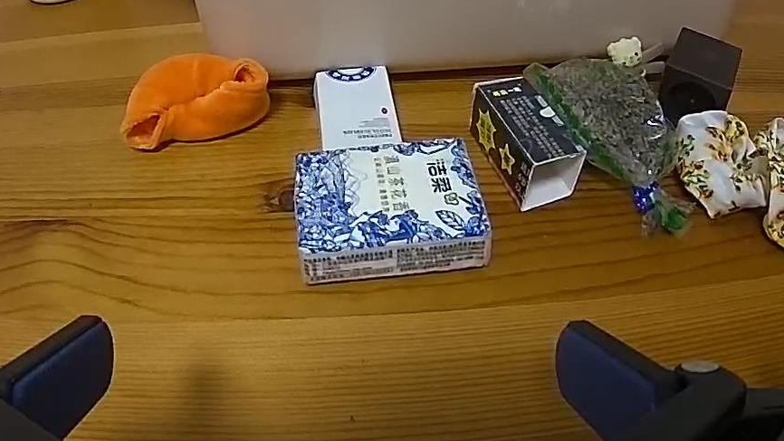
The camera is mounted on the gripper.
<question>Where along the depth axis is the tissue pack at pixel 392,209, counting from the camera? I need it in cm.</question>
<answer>approximately 22.4 cm</answer>
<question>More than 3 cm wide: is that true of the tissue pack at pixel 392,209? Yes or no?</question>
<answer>yes</answer>
